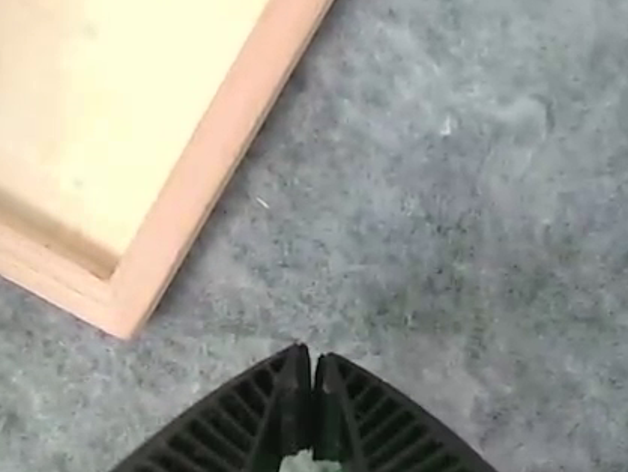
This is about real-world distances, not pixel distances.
(1) What is the direct line distance between pixel (62, 304) and pixel (175, 439)? Reply in plain English.
Solution: The 3D distance between pixel (62, 304) and pixel (175, 439) comes to 56 mm.
(2) I want to know how far pixel (600, 163) is from the camera. Reply in plain English.
Solution: Relative to the camera, pixel (600, 163) sits at a depth of 143 mm.
(3) Estimate depth: pixel (172, 86). Reply in plain English.
Solution: The distance between the lens and pixel (172, 86) is 144 mm.
